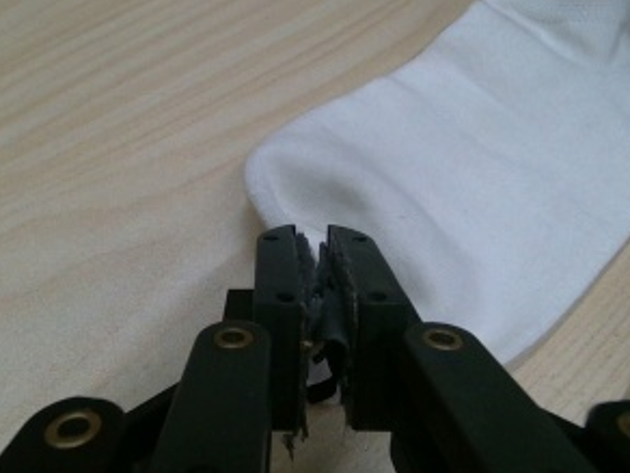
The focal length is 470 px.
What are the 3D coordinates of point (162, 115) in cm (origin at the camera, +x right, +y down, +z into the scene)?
(-4.5, -3.6, 13.5)

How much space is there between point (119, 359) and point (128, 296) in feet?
0.049

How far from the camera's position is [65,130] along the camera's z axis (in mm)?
127

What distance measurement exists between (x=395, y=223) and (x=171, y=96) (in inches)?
3.10

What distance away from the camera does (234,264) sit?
11.6 cm

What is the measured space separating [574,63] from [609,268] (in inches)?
3.07

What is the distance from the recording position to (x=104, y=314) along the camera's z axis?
4.11 inches

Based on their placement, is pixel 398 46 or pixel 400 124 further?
pixel 398 46

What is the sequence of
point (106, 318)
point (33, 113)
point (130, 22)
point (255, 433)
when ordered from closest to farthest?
point (255, 433), point (106, 318), point (33, 113), point (130, 22)

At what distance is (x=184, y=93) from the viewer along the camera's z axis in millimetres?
140

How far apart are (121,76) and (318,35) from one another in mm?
67

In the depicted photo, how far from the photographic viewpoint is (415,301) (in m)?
0.106

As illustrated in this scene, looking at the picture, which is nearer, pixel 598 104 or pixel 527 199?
pixel 527 199

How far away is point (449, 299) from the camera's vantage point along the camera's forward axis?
108mm

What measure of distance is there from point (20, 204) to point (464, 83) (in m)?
0.135

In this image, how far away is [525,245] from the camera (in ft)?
0.422

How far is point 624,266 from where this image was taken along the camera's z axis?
5.23 inches

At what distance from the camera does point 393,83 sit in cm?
14.7

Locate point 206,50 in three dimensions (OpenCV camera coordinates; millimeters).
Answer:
(-36, -61, 150)

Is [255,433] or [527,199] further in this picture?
[527,199]

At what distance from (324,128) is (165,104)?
0.051 m

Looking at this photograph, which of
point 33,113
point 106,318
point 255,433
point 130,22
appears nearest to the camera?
point 255,433

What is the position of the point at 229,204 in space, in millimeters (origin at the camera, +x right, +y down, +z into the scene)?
(-23, -9, 124)
